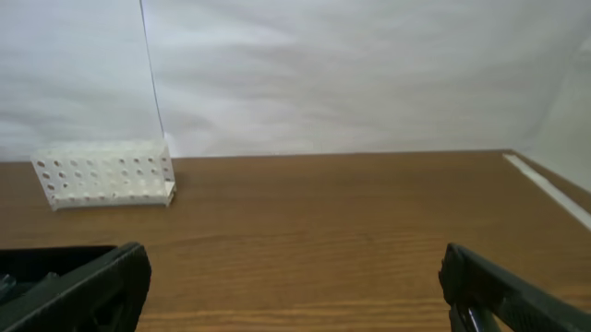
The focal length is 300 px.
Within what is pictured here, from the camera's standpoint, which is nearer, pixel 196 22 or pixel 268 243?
pixel 268 243

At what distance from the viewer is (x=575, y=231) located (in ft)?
1.39

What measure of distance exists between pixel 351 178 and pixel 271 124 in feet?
0.65

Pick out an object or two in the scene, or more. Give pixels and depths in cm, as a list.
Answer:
- rack (104, 173): 44.1 cm
- pale strip (549, 188): 53.0 cm

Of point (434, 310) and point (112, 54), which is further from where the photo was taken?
point (112, 54)

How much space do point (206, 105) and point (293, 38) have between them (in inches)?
8.28

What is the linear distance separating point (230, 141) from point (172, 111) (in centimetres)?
12.7

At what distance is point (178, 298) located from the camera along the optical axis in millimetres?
317

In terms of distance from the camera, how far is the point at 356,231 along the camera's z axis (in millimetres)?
423

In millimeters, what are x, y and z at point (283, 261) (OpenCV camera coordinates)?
(-16, 113, 369)

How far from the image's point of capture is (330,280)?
34.2 centimetres

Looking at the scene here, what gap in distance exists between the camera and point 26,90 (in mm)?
554

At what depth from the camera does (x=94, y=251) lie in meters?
0.32

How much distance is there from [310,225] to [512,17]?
0.55 m

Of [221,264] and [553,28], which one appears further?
[553,28]

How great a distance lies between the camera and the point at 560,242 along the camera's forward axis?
40.4cm

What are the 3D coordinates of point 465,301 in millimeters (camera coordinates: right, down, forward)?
(46, 36, 80)

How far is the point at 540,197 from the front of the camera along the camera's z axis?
503 millimetres
